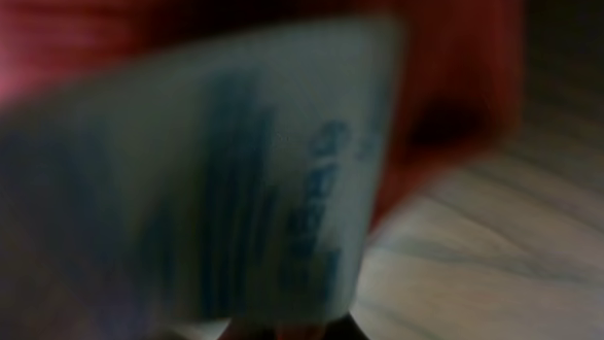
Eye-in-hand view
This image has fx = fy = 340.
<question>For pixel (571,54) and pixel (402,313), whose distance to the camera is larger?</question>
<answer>pixel (402,313)</answer>
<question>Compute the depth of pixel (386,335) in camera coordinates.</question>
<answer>149 millimeters</answer>
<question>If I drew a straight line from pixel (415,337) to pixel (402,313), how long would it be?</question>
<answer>17 millimeters</answer>
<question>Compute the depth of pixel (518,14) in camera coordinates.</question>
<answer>67 millimeters</answer>
